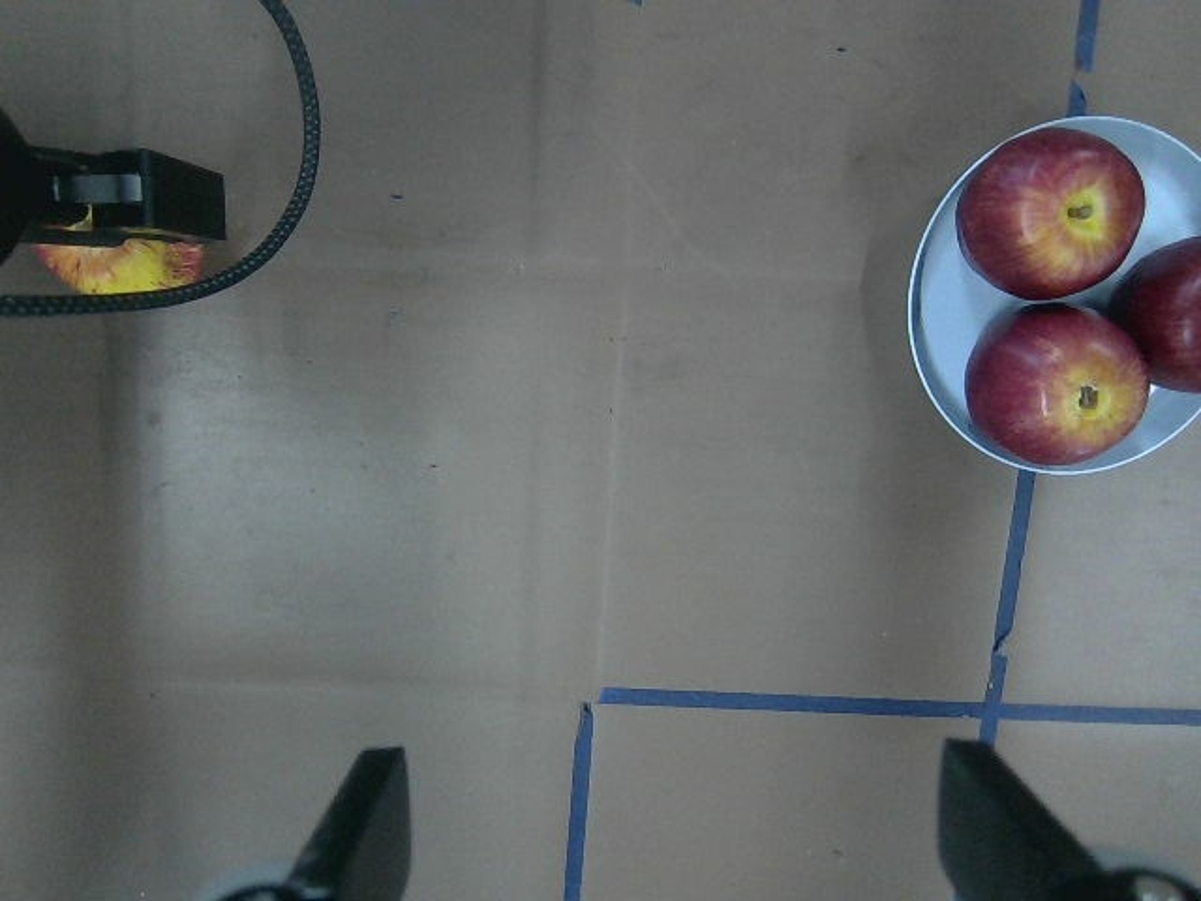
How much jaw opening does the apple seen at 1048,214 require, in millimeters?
79 mm.
